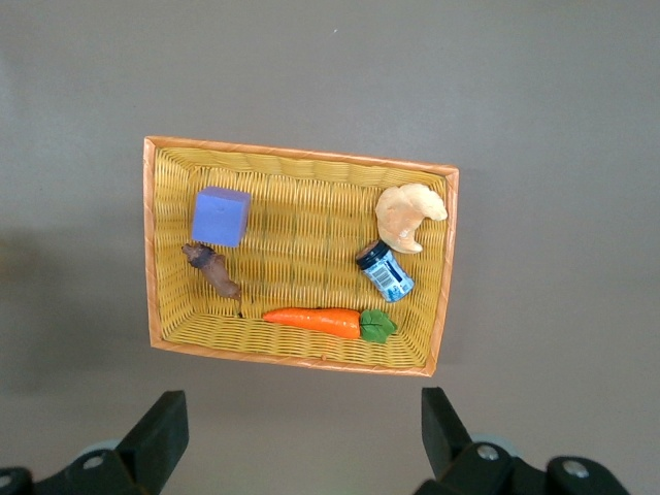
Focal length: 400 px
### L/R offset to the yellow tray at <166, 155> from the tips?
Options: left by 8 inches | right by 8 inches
left by 8 inches

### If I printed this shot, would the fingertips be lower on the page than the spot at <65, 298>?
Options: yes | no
yes

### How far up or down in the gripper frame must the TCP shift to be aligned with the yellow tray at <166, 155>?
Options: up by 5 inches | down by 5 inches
up by 5 inches

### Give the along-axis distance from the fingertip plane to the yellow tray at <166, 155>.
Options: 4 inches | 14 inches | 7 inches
14 inches

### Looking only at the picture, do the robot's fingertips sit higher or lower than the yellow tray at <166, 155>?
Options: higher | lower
lower

